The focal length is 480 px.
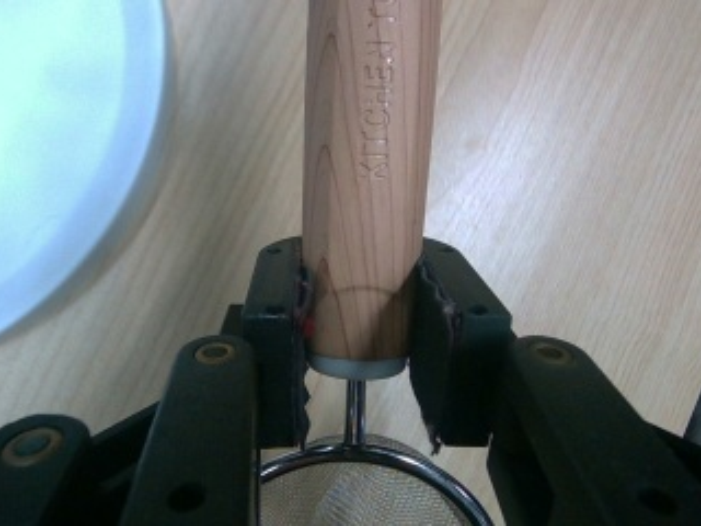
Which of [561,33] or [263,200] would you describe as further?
[561,33]

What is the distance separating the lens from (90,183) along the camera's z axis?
5.69 inches

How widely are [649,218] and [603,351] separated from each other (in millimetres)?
53

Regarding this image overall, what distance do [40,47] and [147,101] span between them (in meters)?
0.039

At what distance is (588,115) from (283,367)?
162 millimetres

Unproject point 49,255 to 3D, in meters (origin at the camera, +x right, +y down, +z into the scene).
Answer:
(-0.095, -0.002, 0.141)

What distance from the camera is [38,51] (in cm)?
14.4

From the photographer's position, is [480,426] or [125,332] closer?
[480,426]

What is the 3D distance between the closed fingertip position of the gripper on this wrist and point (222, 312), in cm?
6.7

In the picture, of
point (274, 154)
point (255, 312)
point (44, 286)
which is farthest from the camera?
point (274, 154)

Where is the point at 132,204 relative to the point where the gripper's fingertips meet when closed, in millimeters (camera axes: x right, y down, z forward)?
(-72, -21, 39)

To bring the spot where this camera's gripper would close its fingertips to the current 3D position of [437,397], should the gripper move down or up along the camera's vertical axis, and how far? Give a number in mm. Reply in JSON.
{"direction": "down", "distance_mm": 21}

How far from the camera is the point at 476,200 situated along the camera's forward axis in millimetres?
175

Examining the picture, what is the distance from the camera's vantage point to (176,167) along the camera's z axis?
0.521 feet

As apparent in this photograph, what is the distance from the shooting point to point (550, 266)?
178mm

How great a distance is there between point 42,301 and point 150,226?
0.133 feet

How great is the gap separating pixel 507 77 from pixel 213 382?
0.161 m

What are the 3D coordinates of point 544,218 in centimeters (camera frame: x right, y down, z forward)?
(7.0, -1.6, 17.8)

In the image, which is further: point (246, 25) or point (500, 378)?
point (246, 25)

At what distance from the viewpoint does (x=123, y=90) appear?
147 mm

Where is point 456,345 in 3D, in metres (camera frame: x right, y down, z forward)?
(0.017, 0.013, 0.077)

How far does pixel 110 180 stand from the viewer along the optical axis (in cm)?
14.5

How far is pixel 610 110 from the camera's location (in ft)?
0.605

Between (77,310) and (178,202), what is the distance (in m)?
0.049

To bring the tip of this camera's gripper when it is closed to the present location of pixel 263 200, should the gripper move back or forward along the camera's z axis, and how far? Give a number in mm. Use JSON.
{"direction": "forward", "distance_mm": 51}

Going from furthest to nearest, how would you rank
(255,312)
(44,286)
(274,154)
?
1. (274,154)
2. (44,286)
3. (255,312)

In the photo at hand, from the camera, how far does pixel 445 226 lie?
0.172 m
